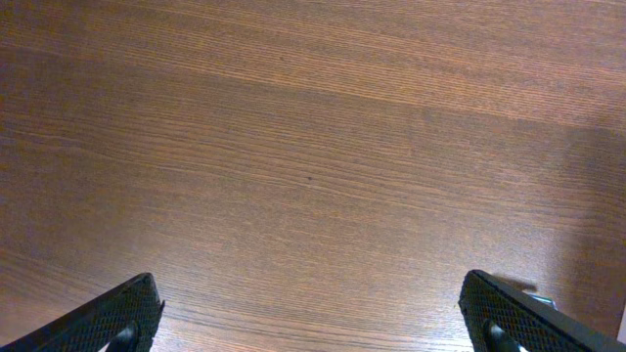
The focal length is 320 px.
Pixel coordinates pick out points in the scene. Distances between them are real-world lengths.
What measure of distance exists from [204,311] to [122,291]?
11.69 inches

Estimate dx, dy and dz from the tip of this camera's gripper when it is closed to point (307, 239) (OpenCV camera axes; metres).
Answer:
(-0.005, 0.032, 0.238)

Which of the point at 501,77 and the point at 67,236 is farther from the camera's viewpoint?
the point at 67,236

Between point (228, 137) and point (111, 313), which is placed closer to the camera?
point (111, 313)

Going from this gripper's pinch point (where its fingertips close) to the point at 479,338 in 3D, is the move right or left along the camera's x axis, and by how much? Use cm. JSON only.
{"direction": "right", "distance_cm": 4.6}

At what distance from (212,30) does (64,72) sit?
17.2cm

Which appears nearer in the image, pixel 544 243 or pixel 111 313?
pixel 111 313

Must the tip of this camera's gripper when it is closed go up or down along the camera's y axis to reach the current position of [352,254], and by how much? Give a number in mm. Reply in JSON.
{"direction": "down", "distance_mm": 48}

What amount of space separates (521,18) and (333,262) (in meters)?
0.31

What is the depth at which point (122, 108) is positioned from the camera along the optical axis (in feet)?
1.12

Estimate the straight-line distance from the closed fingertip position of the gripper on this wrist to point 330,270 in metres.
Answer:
0.25

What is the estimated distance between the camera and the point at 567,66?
313mm

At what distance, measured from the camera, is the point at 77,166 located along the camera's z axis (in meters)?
0.35

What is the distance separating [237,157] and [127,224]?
14.2 centimetres

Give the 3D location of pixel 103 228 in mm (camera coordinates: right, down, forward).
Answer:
(-232, 57, 346)

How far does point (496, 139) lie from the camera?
31.9cm

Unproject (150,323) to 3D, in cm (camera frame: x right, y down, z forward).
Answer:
(-4.7, 4.2, 9.0)

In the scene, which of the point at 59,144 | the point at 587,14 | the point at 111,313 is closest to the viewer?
the point at 111,313

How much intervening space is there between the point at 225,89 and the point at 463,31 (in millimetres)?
251

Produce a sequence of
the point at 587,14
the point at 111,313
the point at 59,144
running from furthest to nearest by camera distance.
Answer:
the point at 59,144
the point at 587,14
the point at 111,313

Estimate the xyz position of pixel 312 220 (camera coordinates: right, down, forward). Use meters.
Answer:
(-0.001, 0.046, 0.332)

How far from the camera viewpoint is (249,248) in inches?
13.27

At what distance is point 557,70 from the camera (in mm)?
314

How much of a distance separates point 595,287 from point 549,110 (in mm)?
186

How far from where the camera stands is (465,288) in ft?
0.31

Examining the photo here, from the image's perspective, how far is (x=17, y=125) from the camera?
349 mm

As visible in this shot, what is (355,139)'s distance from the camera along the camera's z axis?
0.33 m
